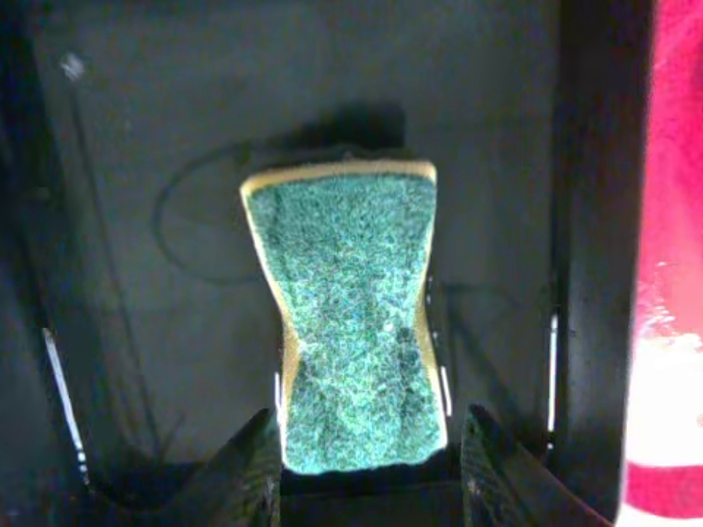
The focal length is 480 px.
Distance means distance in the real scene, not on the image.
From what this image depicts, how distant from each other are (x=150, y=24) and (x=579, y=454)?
0.20 meters

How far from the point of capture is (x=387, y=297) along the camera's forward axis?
138 millimetres

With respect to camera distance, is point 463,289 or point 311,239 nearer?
point 311,239

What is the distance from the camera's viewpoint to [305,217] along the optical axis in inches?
5.06

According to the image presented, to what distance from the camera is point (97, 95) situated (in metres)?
0.15

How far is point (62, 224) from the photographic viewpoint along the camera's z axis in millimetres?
159

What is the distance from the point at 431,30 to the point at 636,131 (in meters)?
0.07

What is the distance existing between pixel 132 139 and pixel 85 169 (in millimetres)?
18

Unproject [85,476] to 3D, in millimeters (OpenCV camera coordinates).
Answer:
(-97, 78, 177)

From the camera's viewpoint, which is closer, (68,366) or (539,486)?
(539,486)

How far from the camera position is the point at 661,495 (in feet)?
0.57

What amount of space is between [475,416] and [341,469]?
0.249 ft

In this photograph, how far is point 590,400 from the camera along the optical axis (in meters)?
0.15

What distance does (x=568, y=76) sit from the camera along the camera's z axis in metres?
0.14

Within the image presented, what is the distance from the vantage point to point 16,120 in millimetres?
151

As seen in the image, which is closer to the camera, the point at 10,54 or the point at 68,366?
the point at 10,54

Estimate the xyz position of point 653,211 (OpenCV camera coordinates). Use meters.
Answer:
(0.101, -0.017, 0.153)

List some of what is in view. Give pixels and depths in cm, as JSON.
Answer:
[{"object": "sponge", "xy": [350, 322], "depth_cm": 13.6}]
